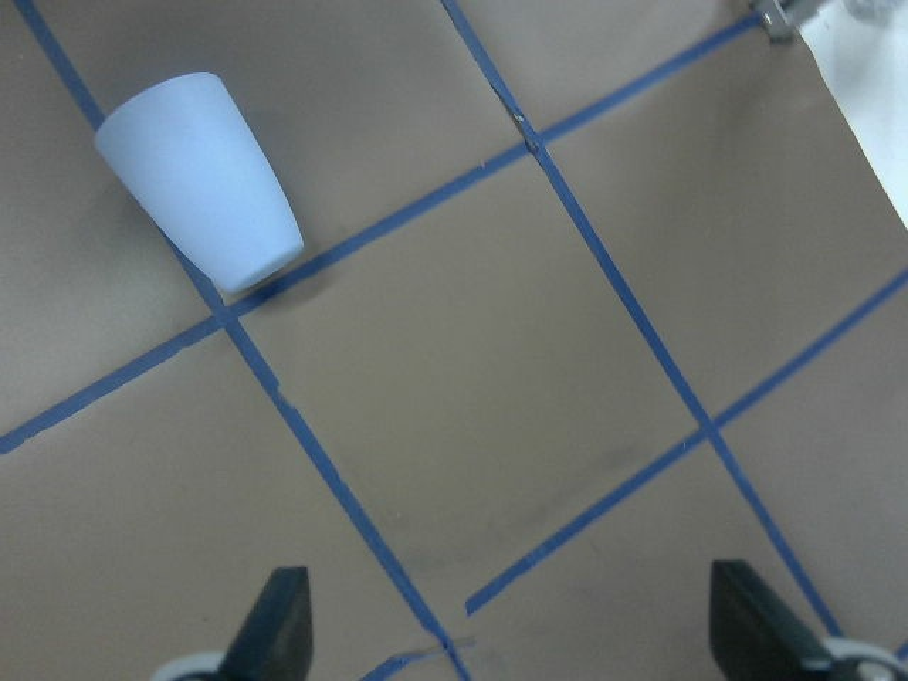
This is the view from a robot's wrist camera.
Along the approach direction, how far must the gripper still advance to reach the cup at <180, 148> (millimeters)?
202 millimeters.
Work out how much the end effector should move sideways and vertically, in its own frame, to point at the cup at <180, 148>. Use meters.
Left: 0.159 meters / up: 0.142 meters.
